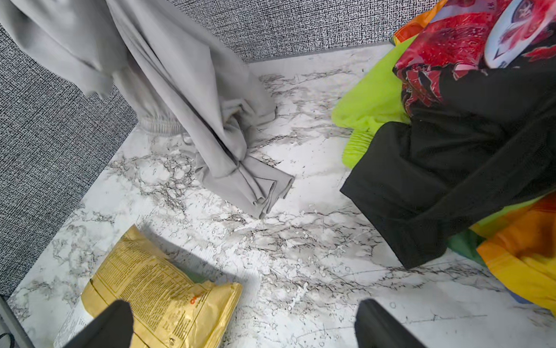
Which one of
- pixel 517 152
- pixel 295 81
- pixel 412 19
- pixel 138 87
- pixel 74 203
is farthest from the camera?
pixel 74 203

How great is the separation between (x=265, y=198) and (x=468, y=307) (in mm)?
260

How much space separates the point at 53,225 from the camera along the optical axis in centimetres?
59.2

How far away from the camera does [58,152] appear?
0.583 metres

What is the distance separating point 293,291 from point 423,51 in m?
0.291

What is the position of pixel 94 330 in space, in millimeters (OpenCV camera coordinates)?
(-54, 43, 68)

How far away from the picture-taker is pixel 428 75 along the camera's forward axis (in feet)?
0.877

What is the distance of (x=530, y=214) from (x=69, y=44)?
1.652 ft

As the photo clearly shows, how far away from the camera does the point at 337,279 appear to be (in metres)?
0.314

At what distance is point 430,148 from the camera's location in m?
0.263

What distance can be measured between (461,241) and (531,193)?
0.077 metres

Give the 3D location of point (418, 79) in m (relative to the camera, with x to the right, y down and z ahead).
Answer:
(0.138, -0.089, 0.274)

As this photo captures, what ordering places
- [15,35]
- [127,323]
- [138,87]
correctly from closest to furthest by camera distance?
[127,323] < [15,35] < [138,87]

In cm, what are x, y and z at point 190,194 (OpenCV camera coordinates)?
(-17.2, 3.7, 47.3)

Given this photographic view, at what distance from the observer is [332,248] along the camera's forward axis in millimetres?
336

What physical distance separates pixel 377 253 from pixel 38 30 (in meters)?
0.467

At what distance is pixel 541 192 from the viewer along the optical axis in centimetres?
21.7

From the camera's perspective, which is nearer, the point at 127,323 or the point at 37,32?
the point at 127,323

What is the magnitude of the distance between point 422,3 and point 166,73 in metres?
0.458

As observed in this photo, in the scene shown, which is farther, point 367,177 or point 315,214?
point 315,214

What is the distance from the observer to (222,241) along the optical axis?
0.393 m

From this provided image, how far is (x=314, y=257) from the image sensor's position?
13.26 inches
